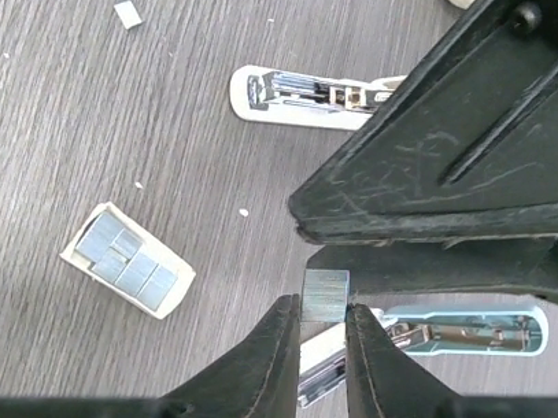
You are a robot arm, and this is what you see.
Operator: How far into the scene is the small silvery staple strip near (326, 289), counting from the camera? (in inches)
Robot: 5.7in
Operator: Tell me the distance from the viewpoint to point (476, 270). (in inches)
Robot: 6.8in
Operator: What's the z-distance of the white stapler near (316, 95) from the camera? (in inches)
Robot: 12.4in
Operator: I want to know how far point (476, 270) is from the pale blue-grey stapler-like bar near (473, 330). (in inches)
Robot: 6.2in
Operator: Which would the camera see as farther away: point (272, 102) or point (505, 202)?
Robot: point (272, 102)
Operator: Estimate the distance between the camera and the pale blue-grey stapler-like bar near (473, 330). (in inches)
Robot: 12.3in
